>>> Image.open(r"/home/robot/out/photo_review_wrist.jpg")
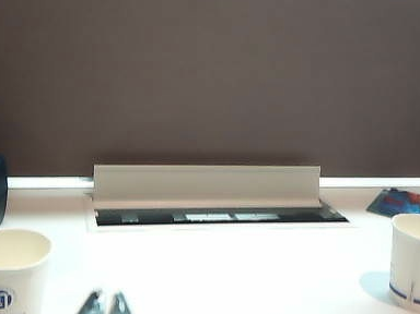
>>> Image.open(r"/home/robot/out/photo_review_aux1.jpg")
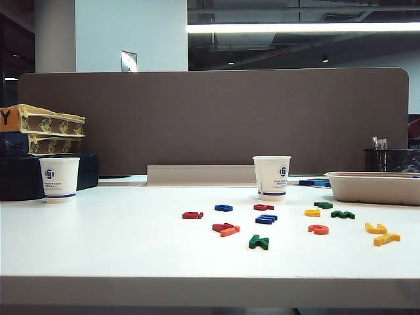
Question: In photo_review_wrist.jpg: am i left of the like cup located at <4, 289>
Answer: Nope.

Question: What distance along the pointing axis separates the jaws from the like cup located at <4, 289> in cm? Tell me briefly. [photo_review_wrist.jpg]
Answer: That'd be 21.4 centimetres.

